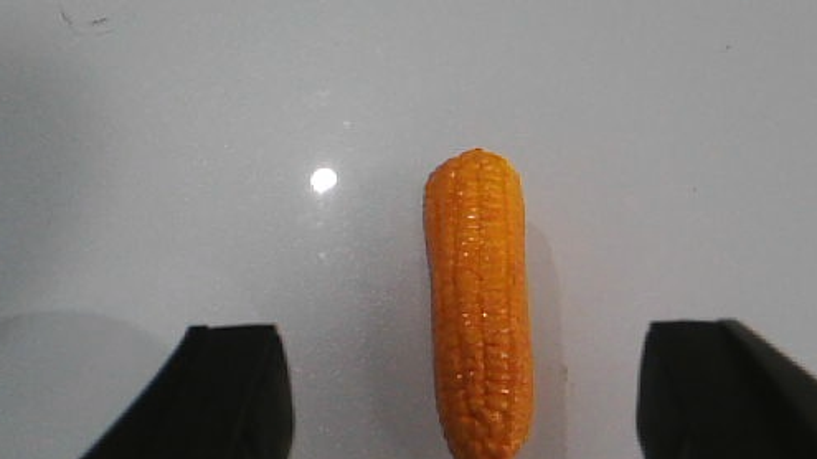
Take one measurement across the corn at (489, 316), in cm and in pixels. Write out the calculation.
Real size ≈ 3.7 cm
Endpoints: (433, 320), (527, 315)
Apparent size = sqrt((527 - 433)^2 + (320 - 315)^2) = 94 px
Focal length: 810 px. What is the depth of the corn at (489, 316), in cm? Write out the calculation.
Depth = focal length * real size / apparent size = 810 * 3.7 / 94 = 31.9 cm
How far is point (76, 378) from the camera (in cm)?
36.5
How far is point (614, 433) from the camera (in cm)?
32.9
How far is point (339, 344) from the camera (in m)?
0.361
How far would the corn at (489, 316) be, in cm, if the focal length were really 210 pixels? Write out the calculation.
Depth = focal length * real size / apparent size = 210 * 3.7 / 94 = 8.3 cm
